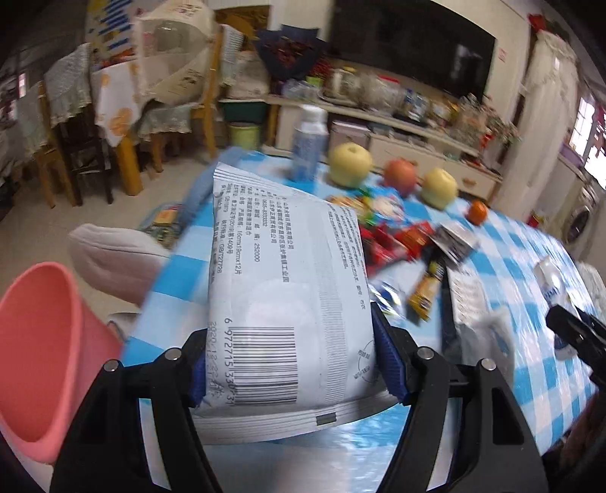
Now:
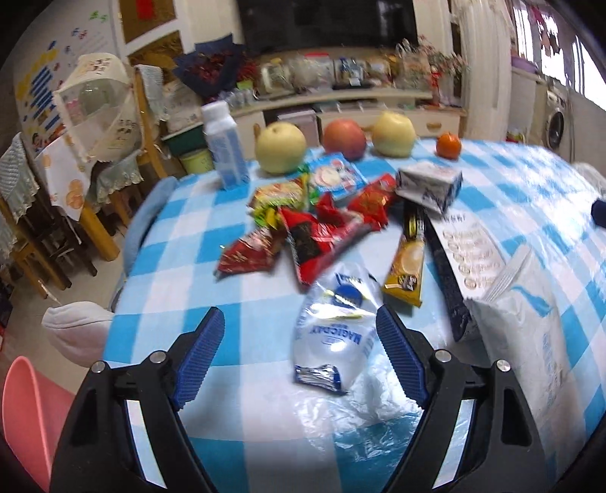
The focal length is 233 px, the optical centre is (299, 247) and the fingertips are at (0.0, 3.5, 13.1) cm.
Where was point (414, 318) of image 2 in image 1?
[420, 328]
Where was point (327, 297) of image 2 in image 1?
[373, 294]
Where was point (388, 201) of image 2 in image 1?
[425, 243]
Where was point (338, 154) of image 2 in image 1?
[393, 190]
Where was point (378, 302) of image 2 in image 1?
[403, 308]
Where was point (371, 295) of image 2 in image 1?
[400, 302]
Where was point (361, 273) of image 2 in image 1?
[395, 286]
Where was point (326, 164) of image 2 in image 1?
[385, 195]
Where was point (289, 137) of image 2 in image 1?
[362, 161]
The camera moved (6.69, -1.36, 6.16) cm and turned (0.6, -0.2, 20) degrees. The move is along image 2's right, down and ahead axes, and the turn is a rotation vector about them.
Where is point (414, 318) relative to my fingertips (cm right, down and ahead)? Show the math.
In image 1: (420, 328)
Lens distortion: large, but it mostly cancels out here
With the camera's turn undone = (420, 328) rotated by (-0.6, 0.2, -20) degrees = (442, 284)
Parallax in y = 284 - 318 = -34 px
Pixels from centre = 284 - 247 = 37 px
Depth = (focal length * move down - pixels from centre * move ahead) / parallax = (233 * (-1.36) - 37 * 6.16) / (-34) = (-316.88 - 227.92) / (-34) = -544.8 / (-34) = 16.0 cm
Right of the camera ~ 9.0 cm
Down from the camera ~ 5.5 cm
From the fingertips = (right, down, depth) - fingertips = (9.0, 5.5, 16.0) - (0.0, 3.5, 13.1) = (9.0, 2.0, 2.9) cm
Would closing now pinch that exact spot? no
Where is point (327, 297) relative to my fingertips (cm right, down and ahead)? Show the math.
In image 1: (373, 294)
Lens distortion: too large to triangulate
Estimated depth ~ 15.9 cm
Right of the camera = (x - centre x) * depth / focal length = (327 - 299) * 15.9 / 233 = 1.9 cm
Down from the camera = (y - centre y) * depth / focal length = (297 - 247) * 15.9 / 233 = 3.4 cm
From the fingertips = (right, down, depth) - fingertips = (1.9, 3.4, 15.9) - (0.0, 3.5, 13.1) = (1.9, -0.1, 2.8) cm
Would closing now pinch that exact spot? no
